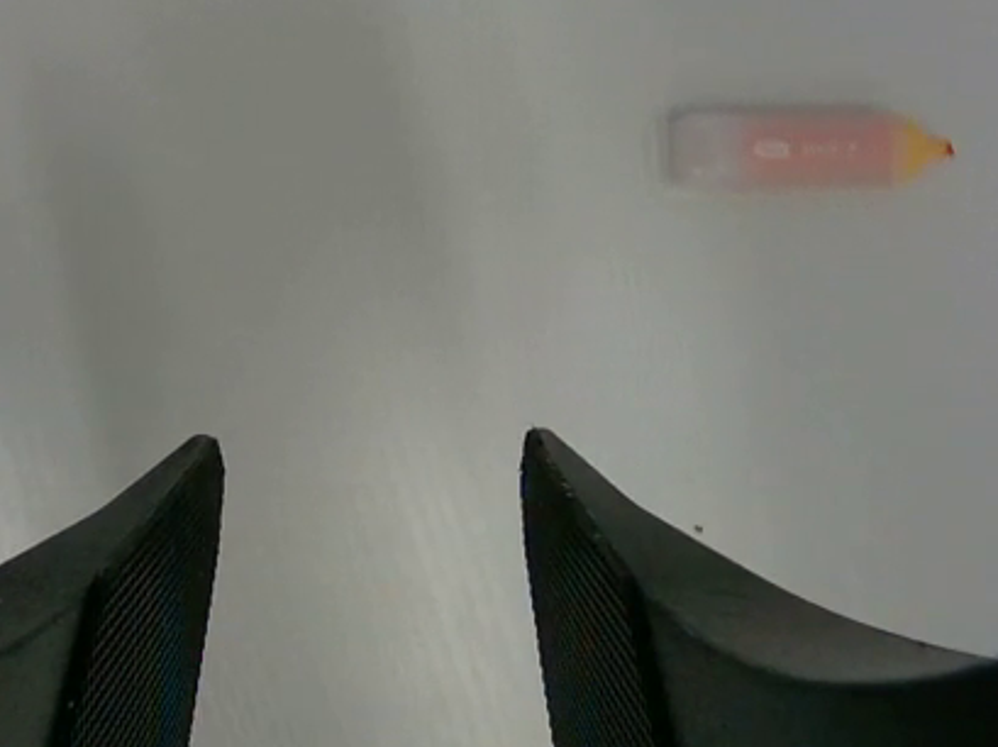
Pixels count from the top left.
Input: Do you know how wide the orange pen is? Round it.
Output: Somewhere near 1 inch.
